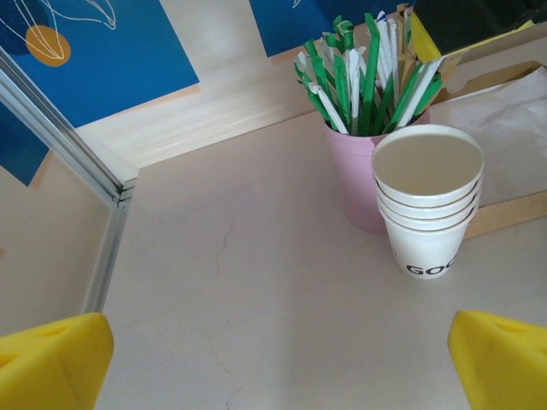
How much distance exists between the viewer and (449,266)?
0.362m

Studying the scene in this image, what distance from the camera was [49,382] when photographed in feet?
0.234

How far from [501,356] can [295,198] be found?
1.440 ft

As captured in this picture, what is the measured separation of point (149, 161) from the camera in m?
0.682

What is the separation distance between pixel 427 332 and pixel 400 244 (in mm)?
95

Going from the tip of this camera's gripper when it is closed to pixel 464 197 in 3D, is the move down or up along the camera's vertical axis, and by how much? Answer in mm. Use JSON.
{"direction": "up", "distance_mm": 40}

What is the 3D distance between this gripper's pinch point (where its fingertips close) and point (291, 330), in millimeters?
307

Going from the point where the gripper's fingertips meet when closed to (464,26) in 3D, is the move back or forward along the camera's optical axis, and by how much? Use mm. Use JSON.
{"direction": "forward", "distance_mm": 97}

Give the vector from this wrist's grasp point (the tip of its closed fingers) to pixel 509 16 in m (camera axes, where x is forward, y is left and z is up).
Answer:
(0.080, -0.121, 0.133)

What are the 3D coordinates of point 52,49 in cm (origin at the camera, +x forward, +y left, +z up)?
(51.2, 34.1, 23.8)

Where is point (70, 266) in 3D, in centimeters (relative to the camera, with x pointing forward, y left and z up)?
(55.5, 33.9, -10.4)

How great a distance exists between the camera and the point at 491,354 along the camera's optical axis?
0.253 ft

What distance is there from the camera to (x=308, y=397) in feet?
1.088

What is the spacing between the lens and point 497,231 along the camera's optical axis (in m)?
0.383

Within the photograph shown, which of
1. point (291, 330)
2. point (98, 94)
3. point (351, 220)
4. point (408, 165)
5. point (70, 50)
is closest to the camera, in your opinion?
point (408, 165)

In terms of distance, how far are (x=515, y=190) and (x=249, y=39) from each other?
43.3 cm

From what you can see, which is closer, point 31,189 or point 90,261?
point 31,189

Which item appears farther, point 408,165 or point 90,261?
point 90,261

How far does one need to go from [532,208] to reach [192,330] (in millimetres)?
414

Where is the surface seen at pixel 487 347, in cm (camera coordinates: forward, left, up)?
(7.8, -5.0, -3.4)

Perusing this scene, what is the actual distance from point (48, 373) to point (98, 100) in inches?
23.97

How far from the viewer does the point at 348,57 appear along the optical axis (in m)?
0.301

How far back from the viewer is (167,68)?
0.556 meters

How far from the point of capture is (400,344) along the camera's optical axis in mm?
338

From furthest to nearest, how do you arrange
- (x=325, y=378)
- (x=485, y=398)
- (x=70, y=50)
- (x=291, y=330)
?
(x=70, y=50) → (x=291, y=330) → (x=325, y=378) → (x=485, y=398)

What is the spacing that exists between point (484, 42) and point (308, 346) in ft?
1.026
